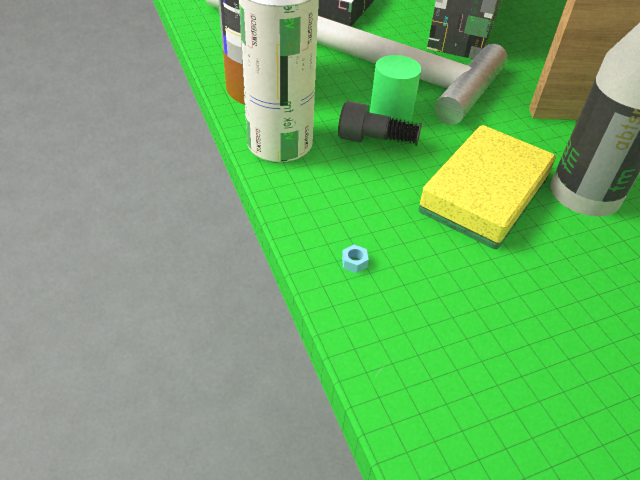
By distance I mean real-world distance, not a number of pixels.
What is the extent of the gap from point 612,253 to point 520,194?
3.02 inches

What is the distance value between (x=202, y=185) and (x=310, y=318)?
1217 millimetres

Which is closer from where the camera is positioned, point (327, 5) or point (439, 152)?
point (439, 152)

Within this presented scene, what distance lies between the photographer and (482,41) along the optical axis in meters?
0.576

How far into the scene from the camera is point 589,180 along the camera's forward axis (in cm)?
42.2

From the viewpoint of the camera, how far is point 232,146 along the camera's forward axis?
0.480m

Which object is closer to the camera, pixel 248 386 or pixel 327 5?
pixel 327 5

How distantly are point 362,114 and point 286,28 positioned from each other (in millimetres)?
109

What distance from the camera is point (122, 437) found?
106.1 cm

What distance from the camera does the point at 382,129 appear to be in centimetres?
47.1

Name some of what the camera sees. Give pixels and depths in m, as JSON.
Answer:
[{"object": "hammer", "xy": [432, 65], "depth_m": 0.539}, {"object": "bolt", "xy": [374, 125], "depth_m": 0.472}]

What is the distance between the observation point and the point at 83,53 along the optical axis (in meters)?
1.950

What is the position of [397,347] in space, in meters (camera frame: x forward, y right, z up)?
(0.354, 0.046, -0.064)

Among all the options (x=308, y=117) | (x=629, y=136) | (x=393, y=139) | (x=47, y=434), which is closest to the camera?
(x=629, y=136)

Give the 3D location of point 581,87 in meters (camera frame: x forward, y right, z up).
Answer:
(0.499, 0.220, 0.129)

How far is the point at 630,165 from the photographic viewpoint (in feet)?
1.332

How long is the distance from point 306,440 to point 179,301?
0.414 m

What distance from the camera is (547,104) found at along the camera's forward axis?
1.676 feet
